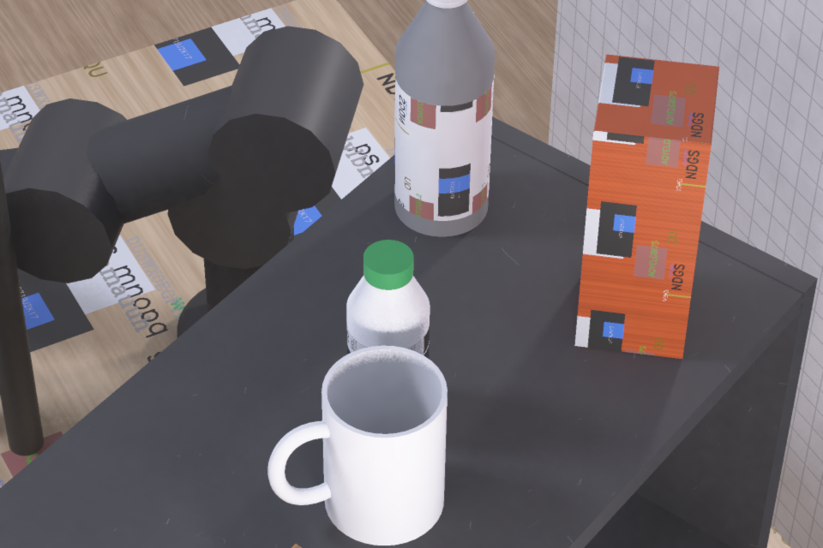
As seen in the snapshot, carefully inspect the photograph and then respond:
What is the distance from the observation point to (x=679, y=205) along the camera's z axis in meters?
1.393

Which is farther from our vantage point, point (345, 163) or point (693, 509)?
point (345, 163)

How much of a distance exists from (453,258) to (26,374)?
0.400 metres

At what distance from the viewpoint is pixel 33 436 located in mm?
1811

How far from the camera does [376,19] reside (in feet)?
10.537

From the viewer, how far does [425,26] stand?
146.6 cm

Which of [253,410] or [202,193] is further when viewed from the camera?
[202,193]

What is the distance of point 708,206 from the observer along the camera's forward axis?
2300 mm

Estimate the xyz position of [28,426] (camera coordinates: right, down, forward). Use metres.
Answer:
(-0.303, 0.121, 1.801)

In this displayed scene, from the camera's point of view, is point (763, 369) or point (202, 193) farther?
point (202, 193)

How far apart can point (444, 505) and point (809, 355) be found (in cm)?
90.0

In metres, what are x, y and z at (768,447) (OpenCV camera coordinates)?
(0.258, 0.126, 1.646)

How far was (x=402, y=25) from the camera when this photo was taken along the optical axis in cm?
320.3

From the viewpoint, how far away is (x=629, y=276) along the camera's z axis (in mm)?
1442

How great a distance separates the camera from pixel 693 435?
1.692 m

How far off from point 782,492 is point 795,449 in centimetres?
7.4

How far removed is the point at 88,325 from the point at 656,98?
703mm
